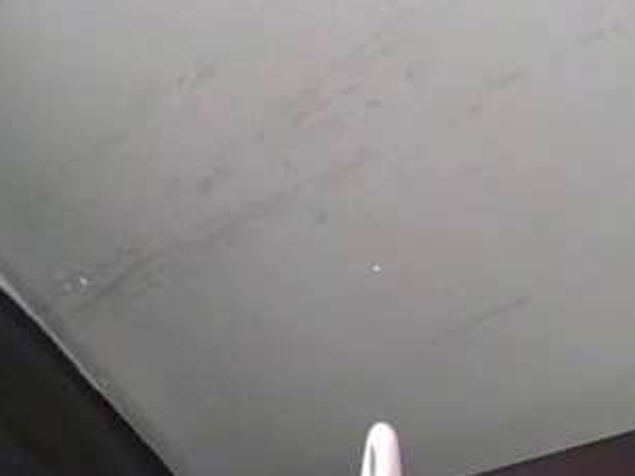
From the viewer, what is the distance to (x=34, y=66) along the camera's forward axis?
0.810 metres

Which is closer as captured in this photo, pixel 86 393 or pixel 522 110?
pixel 522 110

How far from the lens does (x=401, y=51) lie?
0.687 m

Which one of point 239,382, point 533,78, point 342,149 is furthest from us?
point 239,382

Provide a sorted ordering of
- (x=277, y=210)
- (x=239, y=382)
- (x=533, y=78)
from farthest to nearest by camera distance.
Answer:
(x=239, y=382) > (x=277, y=210) > (x=533, y=78)

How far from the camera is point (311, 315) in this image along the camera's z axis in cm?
84.1

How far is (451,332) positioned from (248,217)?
0.743 ft

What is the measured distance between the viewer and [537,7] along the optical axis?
639 mm

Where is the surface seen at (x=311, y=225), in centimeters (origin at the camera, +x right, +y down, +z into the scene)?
(-0.6, -1.1, 79.2)

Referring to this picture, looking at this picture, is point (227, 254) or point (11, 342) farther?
point (11, 342)

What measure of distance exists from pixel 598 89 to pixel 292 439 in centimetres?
50.7

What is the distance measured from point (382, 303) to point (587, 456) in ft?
1.300

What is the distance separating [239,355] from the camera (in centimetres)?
89.9

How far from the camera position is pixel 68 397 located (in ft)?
3.115

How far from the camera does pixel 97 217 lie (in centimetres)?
87.4

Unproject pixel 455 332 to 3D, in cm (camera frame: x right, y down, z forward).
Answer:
(13.3, 9.2, 79.4)

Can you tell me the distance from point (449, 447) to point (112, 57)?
0.519 metres

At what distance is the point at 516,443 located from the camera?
832 millimetres

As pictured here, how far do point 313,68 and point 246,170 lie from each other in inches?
4.90

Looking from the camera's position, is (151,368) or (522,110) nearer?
(522,110)

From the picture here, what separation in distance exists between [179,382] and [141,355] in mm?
54

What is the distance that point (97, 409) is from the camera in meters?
0.961

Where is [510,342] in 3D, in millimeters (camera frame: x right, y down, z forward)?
(182, 100, 780)
